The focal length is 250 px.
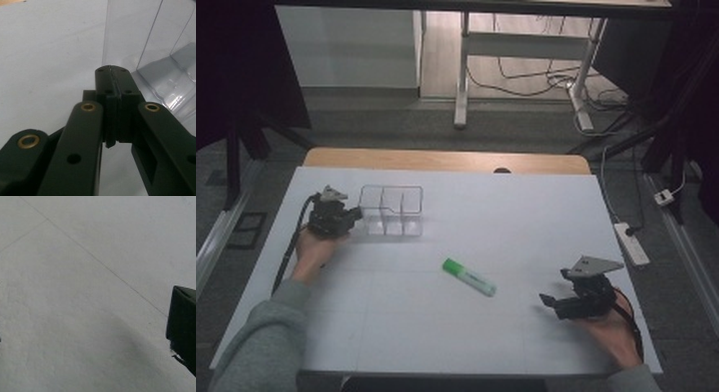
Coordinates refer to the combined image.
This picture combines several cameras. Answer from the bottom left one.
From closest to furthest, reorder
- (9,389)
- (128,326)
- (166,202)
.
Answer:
(9,389) → (128,326) → (166,202)

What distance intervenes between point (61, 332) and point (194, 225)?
114 millimetres

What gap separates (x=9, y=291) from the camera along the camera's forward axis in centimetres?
12.9

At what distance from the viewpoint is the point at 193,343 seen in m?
0.09

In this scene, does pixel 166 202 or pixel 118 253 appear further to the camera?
pixel 166 202

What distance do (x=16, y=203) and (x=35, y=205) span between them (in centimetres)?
1.3

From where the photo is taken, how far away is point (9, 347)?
4.56 inches

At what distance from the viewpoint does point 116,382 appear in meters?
0.12

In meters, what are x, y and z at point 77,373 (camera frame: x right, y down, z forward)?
(-0.010, 0.037, 0.117)

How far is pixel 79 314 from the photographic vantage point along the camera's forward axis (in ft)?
0.43

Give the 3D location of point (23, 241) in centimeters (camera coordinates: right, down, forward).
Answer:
(-4.5, -3.2, 14.4)

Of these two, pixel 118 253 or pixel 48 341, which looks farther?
pixel 118 253

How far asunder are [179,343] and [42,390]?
62 mm

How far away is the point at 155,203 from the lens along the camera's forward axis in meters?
0.18

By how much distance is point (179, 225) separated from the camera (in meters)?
0.17

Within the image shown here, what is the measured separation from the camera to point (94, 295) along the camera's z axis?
13.7 cm

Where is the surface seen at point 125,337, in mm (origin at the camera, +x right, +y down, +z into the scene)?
(13, 22, 129)

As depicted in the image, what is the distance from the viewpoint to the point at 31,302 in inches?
5.05

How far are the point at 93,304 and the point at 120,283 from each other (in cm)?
2.1

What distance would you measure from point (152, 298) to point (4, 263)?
0.09 m

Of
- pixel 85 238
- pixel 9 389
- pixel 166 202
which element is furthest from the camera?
pixel 166 202

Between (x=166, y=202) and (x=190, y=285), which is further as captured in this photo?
(x=166, y=202)

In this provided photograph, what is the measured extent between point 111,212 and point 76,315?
0.08m
